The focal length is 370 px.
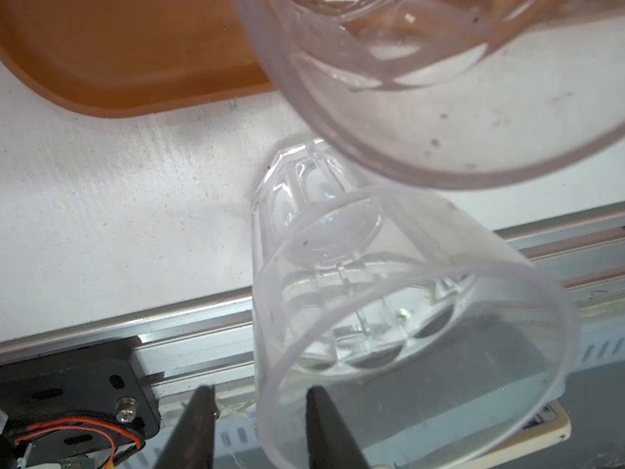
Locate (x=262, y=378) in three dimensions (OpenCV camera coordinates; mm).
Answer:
(-13, 31, 91)

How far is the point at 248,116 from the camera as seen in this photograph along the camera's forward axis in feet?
0.460

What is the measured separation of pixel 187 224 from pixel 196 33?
7.5cm

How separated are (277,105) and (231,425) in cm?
19.2

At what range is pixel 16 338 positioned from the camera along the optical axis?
169mm

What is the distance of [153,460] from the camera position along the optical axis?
0.244 metres

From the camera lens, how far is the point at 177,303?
0.599 ft

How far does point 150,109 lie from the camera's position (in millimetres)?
116

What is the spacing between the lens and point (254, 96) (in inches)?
5.38

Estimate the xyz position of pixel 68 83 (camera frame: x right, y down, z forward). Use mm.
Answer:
(-81, -47, 110)

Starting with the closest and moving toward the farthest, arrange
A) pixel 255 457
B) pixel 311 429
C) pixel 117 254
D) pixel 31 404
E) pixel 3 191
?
pixel 311 429
pixel 3 191
pixel 117 254
pixel 31 404
pixel 255 457

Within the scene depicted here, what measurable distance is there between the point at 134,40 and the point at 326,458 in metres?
0.122

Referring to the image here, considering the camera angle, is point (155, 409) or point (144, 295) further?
point (155, 409)

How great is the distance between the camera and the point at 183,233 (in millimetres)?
161

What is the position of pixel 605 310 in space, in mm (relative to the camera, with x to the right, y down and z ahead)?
(180, 42, 269)

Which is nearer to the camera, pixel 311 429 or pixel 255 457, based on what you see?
pixel 311 429

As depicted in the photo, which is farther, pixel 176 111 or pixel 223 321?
pixel 223 321

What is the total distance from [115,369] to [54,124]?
4.82 inches

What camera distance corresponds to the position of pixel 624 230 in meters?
0.234

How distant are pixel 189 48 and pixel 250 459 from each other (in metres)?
0.251

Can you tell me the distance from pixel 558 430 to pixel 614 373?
0.343ft

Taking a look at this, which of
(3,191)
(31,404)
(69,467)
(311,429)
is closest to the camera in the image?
(311,429)

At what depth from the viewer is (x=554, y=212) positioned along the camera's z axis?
0.699 feet
